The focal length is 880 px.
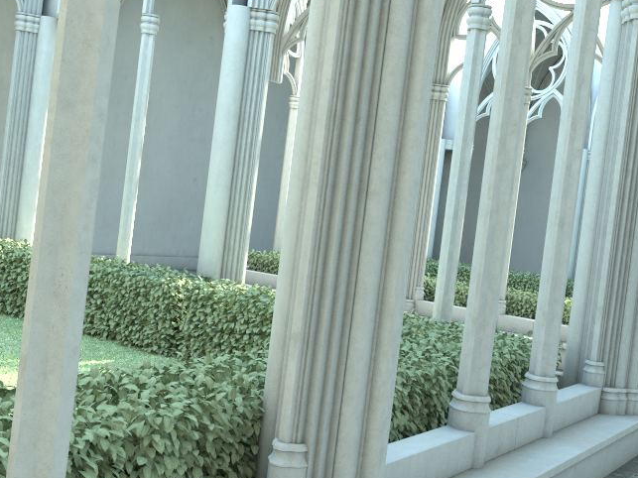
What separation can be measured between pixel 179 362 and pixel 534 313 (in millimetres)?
6464

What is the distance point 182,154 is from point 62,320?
18.9 metres

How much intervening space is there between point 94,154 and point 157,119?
1818cm

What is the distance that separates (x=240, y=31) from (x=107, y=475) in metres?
7.42

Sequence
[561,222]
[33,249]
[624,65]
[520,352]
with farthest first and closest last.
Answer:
[624,65] > [520,352] > [561,222] > [33,249]

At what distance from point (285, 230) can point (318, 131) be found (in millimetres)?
580

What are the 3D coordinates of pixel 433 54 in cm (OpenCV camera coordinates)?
(51, -83, 392)

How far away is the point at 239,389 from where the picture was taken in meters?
4.53

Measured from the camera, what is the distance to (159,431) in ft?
12.2

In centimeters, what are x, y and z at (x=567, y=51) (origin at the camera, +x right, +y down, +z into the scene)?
(613, -464, 2156)

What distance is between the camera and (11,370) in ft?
26.0

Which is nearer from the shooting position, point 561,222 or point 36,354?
point 36,354

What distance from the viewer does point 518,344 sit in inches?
290

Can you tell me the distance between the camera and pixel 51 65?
40.8ft

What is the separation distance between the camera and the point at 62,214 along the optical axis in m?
2.67

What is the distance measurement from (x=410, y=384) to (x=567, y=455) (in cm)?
140

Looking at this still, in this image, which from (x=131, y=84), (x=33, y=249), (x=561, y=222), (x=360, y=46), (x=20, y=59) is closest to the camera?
(x=33, y=249)

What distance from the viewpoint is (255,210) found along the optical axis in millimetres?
23832

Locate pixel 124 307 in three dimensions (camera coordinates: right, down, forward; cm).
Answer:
(-215, 76, 980)

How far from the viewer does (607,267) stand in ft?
25.1

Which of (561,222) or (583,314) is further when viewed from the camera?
(583,314)

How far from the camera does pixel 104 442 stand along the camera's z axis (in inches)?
135

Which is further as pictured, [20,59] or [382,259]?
[20,59]
